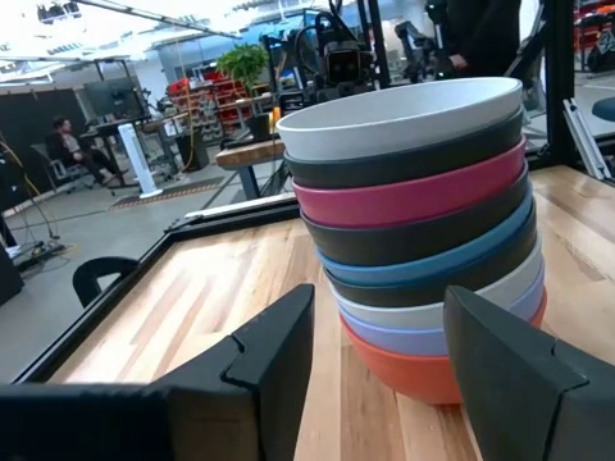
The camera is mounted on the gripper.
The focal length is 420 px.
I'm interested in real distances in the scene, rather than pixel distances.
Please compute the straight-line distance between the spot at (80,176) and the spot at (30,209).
69.6 cm
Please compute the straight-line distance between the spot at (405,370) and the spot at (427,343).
3.2 cm
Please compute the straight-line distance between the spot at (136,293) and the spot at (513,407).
63.3 cm
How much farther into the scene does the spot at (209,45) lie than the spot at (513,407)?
519.3 cm
